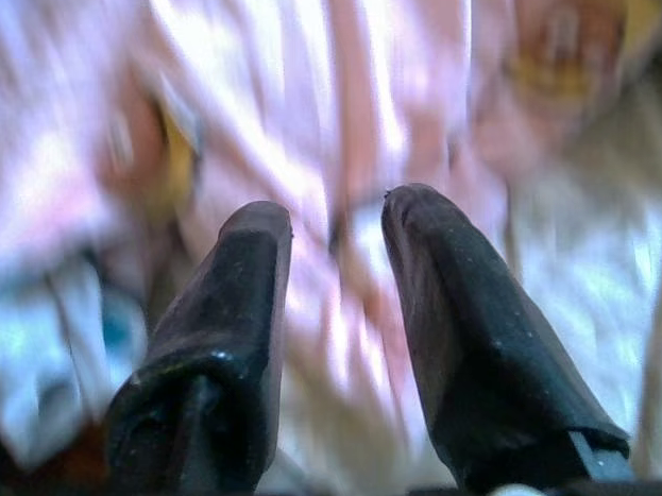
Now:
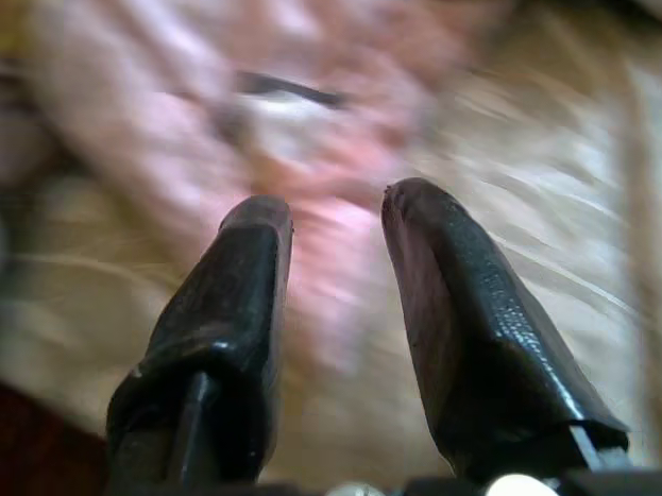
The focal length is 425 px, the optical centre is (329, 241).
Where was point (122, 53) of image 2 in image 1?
[361, 152]
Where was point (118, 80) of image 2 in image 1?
[358, 171]
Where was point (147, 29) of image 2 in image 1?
[376, 133]
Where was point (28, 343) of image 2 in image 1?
hidden
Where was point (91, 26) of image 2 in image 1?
[347, 135]
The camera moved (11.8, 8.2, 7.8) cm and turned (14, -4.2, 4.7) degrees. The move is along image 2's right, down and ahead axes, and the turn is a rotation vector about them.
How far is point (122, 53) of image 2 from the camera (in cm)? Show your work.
In image 1: (361, 152)
Lens distortion: small
Corrected for the turn = (361, 152) rotated by (-14, 4.2, -4.7) degrees = (389, 253)
Disparity in x = 389 − 122 = 267 px
Pixels from centre = 389 − 329 = 60 px
Depth = (focal length × move right − pixels from centre × move ahead) / disparity = (425 × 11.8 − 60 × 7.8) / 267 = (5015 − 468) / 267 = 4547 / 267 = 17.0 cm
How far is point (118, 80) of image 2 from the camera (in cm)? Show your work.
In image 1: (358, 171)
Lens distortion: small
Corrected for the turn = (358, 171) rotated by (-14, 4.2, -4.7) degrees = (388, 272)
Disparity in x = 388 − 118 = 270 px
Pixels from centre = 388 − 329 = 59 px
Depth = (focal length × move right − pixels from centre × move ahead) / disparity = (425 × 11.8 − 59 × 7.8) / 270 = (5015 − 460.2) / 270 = 4554.8 / 270 = 16.9 cm
